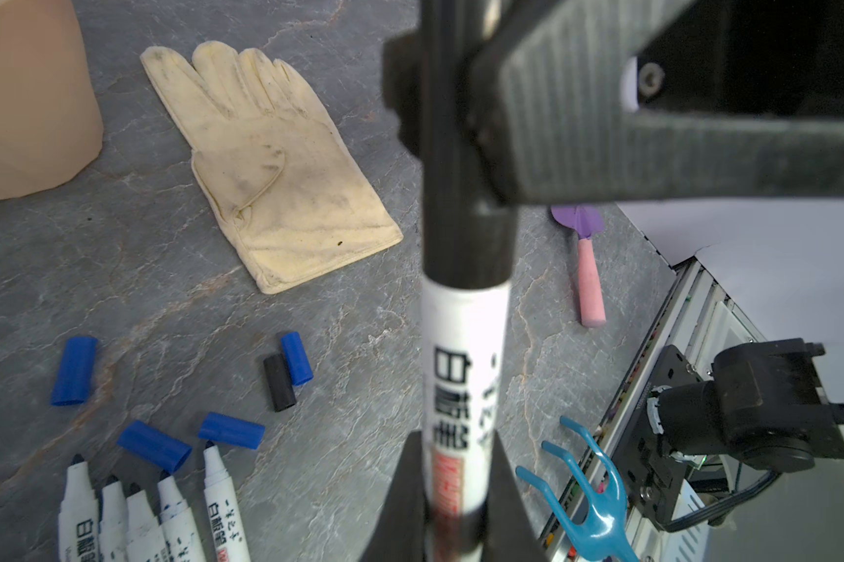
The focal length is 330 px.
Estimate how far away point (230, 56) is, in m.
0.321
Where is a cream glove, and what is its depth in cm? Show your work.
Location: (272, 167)
Edges: (196, 47), (335, 269)
Size in the image = √((335 − 196)² + (269 − 47)²) = 262 px
Real size ≈ 24.4 cm
Depth = focal length × real size ÷ size in the image = 330 × 24.4 ÷ 262 = 30.7 cm
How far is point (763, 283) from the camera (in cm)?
52.9
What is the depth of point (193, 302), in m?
0.233
